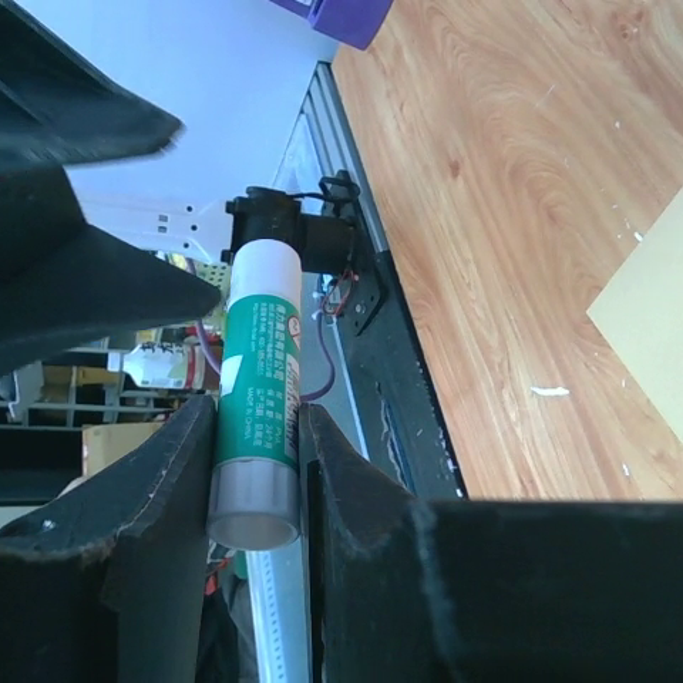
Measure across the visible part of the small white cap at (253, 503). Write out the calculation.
Physical size ≈ 1.8 cm
Edges: (253, 458), (253, 549)
Size in pixels = 549 - 458 = 91 px
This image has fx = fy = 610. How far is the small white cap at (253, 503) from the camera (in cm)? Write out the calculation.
Distance from the camera = focal length × physical size / size in pixels = 610 × 1.8 / 91 = 12.1 cm
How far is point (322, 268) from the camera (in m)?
0.65
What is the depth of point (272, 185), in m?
0.98
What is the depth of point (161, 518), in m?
0.08
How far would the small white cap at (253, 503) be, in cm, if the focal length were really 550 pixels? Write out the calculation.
Distance from the camera = focal length × physical size / size in pixels = 550 × 1.8 / 91 = 10.9 cm
